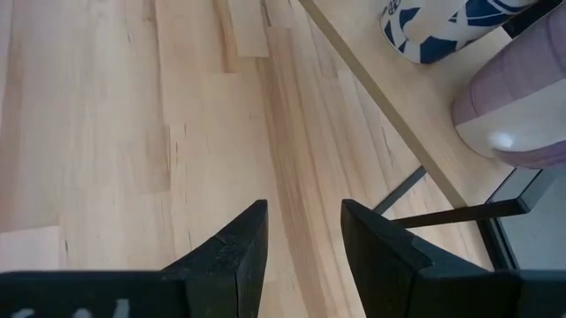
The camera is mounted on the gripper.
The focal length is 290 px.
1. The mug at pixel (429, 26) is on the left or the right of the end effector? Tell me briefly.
Right, no doubt.
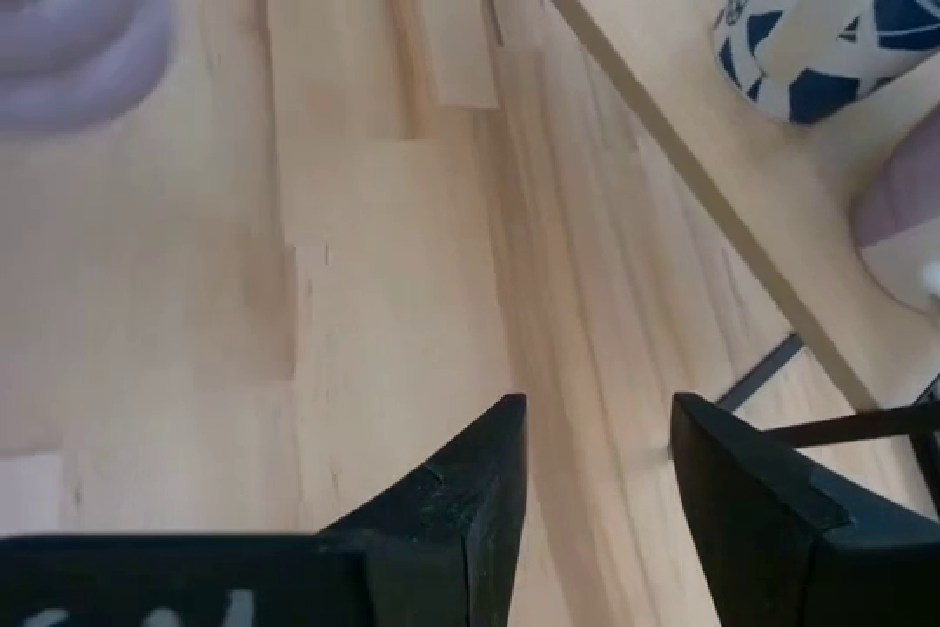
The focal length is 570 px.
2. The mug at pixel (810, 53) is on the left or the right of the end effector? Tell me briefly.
Right, no doubt.
